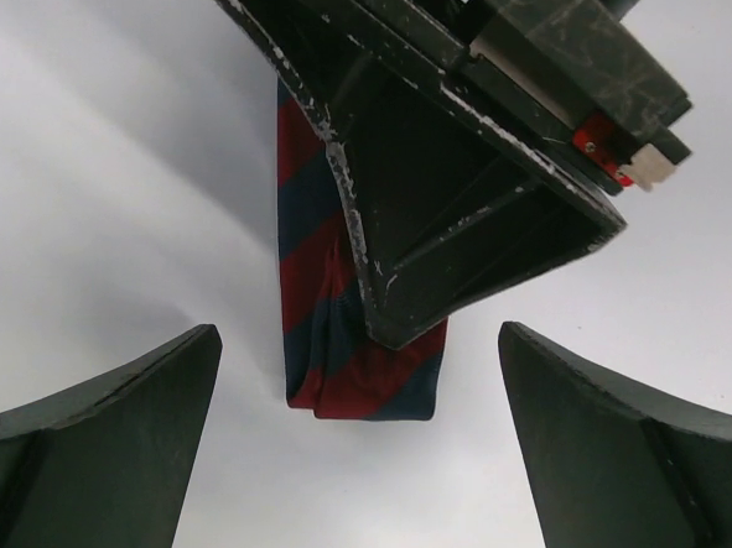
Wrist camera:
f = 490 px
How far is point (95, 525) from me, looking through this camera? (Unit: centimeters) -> It's roughly 8.2 cm from the lens.
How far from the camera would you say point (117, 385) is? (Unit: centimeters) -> Somewhere near 9.6 cm.
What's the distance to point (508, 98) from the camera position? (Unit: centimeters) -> It's 9.0 cm away.
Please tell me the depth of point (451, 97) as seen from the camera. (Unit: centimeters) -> Approximately 8.9 cm.
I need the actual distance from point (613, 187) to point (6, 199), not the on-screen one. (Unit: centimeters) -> approx 19.4 cm
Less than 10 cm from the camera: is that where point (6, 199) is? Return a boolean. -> false
